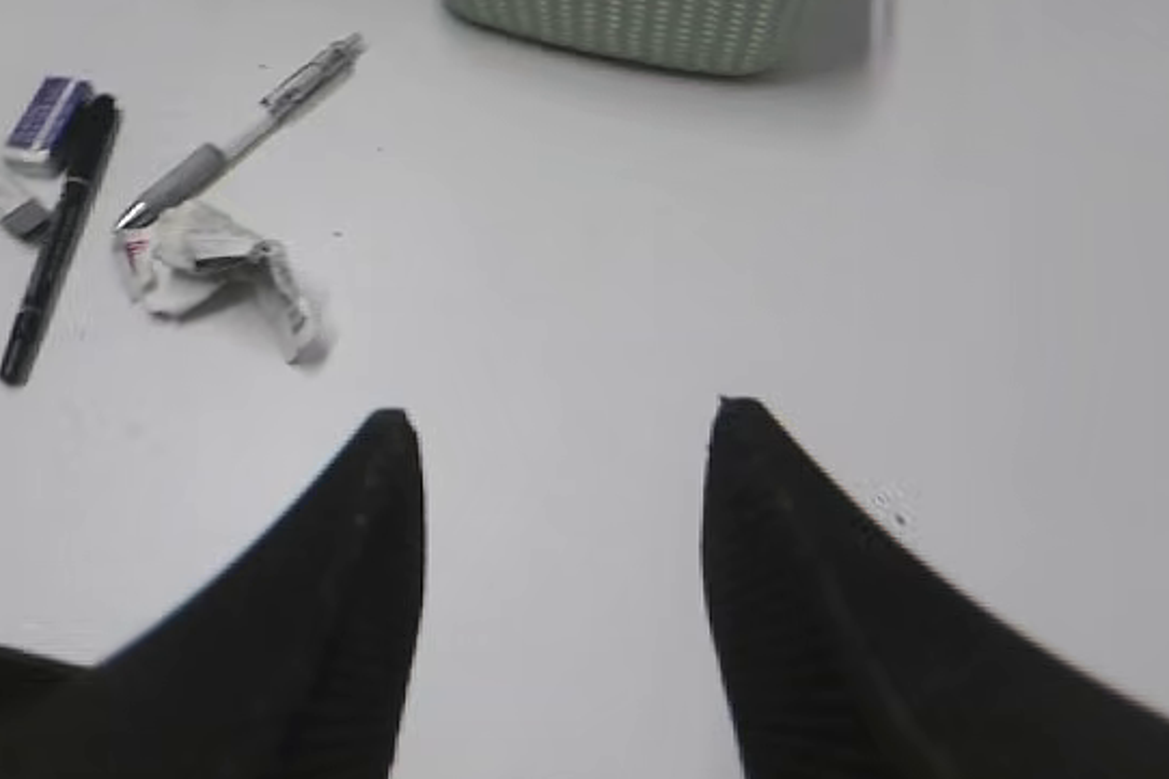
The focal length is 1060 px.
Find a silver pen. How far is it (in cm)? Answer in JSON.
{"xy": [195, 175], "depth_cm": 43.2}
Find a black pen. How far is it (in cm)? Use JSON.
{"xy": [89, 139], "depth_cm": 43.8}
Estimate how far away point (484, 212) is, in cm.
43.5
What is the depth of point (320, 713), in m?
0.07
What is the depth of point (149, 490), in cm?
35.8
